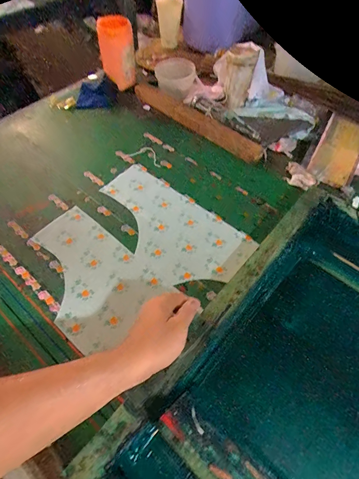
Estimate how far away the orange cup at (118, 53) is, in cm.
87.4
